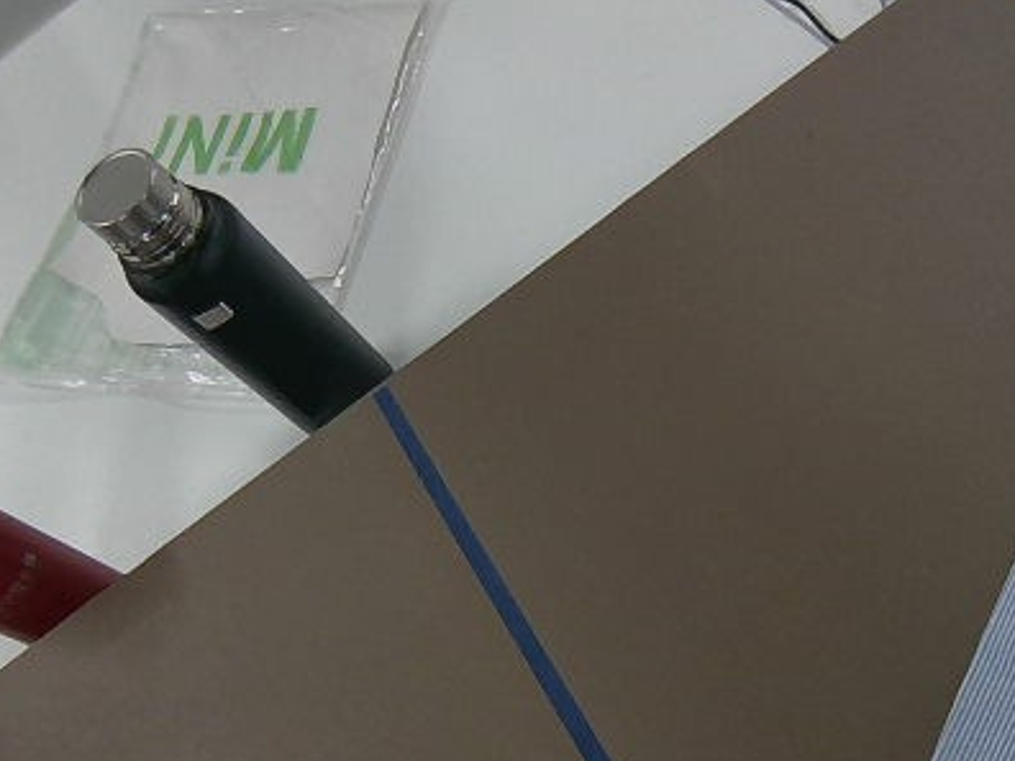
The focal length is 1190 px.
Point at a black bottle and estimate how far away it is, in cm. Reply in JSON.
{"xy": [201, 265], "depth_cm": 61.2}
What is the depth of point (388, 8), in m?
0.921
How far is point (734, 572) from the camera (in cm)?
54.7
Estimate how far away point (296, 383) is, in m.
0.695
